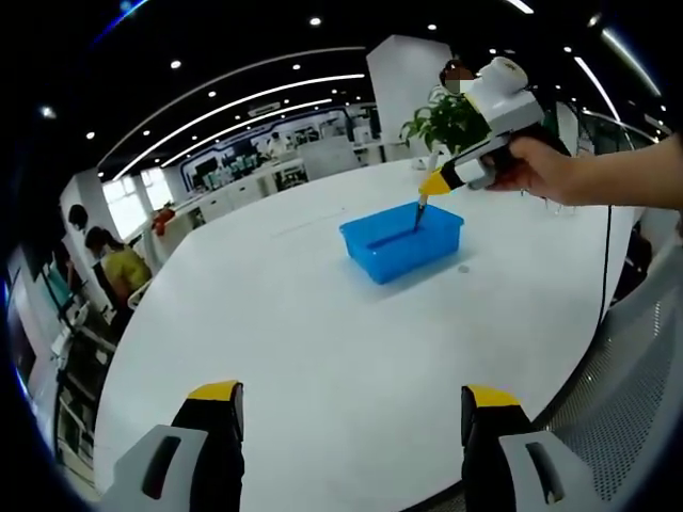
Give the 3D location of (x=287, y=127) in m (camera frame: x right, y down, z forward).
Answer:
(-1.431, -3.226, 3.972)

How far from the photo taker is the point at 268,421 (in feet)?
0.571

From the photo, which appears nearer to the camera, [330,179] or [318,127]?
[330,179]

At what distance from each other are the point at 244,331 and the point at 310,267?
156 mm

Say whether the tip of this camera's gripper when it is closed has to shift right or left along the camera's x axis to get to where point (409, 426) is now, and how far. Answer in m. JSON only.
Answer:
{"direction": "right", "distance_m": 0.043}

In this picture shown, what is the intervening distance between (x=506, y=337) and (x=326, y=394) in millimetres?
195

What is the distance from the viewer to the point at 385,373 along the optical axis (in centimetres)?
20.0

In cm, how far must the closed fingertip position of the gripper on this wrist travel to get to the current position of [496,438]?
8.0

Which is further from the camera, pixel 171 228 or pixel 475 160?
pixel 171 228

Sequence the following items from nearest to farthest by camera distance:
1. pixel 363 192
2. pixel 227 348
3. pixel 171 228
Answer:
pixel 227 348 < pixel 363 192 < pixel 171 228

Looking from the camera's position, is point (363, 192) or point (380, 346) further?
point (363, 192)

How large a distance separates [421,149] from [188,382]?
3121 millimetres

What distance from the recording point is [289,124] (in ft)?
12.949

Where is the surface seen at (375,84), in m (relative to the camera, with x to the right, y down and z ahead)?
(0.331, -2.926, 2.515)

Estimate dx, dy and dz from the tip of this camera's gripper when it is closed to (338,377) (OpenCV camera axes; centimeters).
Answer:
(-1.8, 4.2, 9.2)

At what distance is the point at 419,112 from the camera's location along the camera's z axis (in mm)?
637

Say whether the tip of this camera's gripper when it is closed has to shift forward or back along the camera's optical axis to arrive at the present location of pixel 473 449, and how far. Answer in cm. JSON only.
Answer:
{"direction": "back", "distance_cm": 6.2}

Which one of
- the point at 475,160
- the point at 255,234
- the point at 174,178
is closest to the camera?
the point at 475,160

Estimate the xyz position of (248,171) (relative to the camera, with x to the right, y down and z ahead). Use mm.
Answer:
(-2297, -2284, 4146)

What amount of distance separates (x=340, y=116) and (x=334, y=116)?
14.2 centimetres

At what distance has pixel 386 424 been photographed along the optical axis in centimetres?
15.9

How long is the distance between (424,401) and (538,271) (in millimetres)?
260

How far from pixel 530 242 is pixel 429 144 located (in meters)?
0.521

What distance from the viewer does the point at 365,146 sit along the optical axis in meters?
2.615

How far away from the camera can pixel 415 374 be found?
19.2 centimetres

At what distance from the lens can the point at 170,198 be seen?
378.7cm

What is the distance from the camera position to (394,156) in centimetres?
297.9
